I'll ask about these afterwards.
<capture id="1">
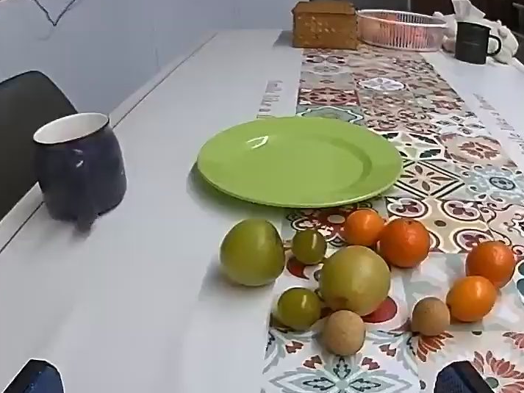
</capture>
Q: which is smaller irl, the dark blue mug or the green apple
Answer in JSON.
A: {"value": "green apple"}
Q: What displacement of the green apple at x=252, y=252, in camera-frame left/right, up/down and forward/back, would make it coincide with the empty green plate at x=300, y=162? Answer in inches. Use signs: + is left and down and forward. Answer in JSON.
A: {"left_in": -2.2, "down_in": -3.7, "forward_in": 7.3}
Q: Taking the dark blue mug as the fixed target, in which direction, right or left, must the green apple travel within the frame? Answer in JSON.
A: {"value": "left"}
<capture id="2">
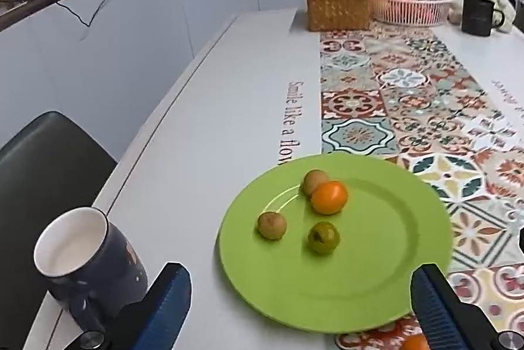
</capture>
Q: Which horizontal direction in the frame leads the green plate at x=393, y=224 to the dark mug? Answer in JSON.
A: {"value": "left"}
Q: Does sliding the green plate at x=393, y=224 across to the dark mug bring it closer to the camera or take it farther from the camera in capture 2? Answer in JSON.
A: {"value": "closer"}
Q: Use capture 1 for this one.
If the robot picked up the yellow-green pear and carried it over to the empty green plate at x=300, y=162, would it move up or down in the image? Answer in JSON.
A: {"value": "up"}
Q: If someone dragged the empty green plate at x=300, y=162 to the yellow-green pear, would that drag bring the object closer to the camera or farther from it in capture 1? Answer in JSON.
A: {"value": "closer"}
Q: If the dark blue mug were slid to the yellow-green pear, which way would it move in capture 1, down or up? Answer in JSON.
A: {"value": "down"}
